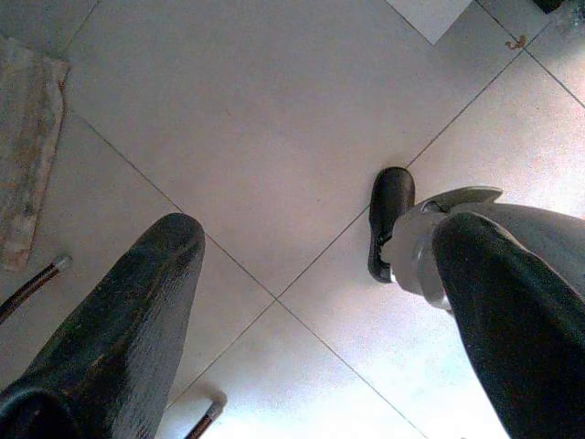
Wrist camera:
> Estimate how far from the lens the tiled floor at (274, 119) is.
61.6 centimetres
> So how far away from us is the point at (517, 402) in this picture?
7.0 centimetres
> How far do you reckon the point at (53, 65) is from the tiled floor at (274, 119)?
39.6 centimetres
